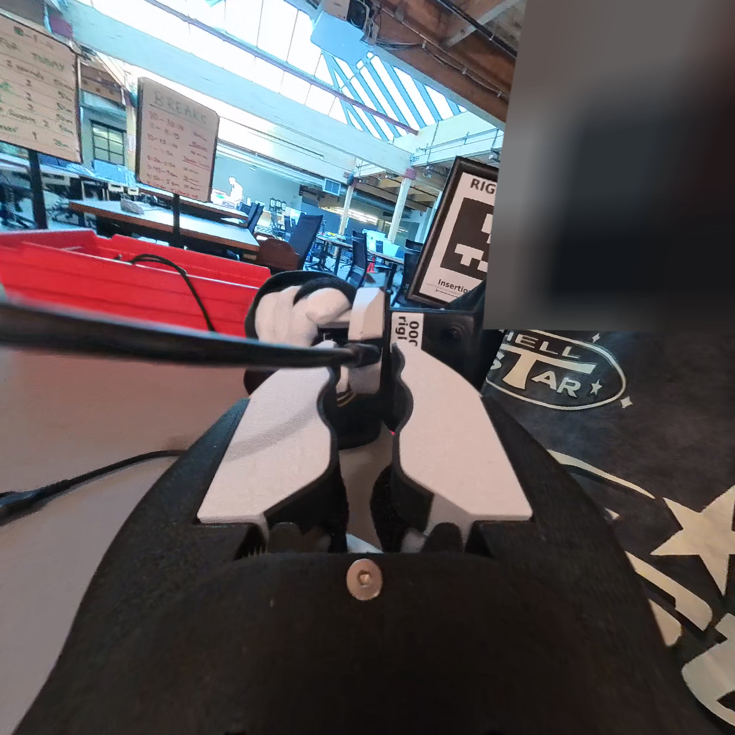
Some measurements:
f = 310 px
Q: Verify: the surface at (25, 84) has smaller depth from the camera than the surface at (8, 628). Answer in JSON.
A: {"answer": false}
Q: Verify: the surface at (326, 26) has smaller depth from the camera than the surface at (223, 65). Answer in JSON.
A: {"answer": true}
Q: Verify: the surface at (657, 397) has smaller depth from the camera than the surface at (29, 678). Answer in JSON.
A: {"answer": false}
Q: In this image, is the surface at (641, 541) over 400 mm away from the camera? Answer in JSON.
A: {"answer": false}
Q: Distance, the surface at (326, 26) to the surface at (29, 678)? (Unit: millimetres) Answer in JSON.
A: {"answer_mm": 4261}
